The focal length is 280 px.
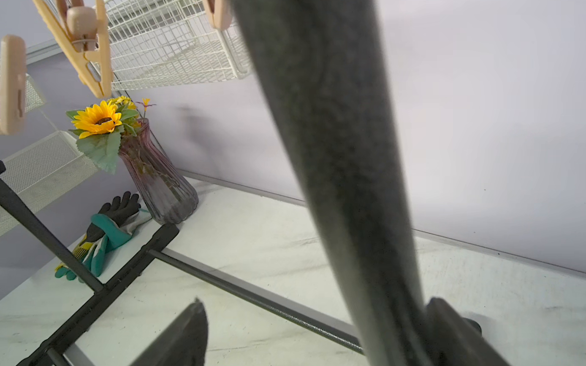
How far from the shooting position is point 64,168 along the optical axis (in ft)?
2.099

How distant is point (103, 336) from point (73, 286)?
196 millimetres

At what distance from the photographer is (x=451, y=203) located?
38.5cm

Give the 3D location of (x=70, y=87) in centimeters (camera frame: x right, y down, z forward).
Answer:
(-56.6, -23.1, 75.1)

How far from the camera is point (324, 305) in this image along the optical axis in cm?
40.9

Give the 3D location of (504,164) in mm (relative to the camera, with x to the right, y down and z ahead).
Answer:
(243, -20, 308)

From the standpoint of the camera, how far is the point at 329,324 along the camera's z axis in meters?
0.388

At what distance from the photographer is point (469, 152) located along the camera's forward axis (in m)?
0.325

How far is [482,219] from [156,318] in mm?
517

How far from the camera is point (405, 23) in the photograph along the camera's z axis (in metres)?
0.279

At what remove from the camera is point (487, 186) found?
337mm

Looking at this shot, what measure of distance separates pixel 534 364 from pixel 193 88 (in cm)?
65.7

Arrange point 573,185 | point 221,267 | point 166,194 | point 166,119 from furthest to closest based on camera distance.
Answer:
1. point 166,119
2. point 166,194
3. point 221,267
4. point 573,185

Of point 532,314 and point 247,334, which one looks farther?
point 247,334

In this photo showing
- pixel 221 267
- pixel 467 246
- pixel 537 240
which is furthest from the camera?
pixel 221 267

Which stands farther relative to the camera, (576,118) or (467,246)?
(467,246)

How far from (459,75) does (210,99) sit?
46.8cm

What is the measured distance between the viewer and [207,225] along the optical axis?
2.089 ft

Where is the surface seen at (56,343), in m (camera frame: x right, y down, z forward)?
(-0.369, 0.232, 0.502)

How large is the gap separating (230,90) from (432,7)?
1.235 ft

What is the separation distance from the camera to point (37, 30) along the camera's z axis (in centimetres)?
67.7

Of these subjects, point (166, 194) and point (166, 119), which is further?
point (166, 119)
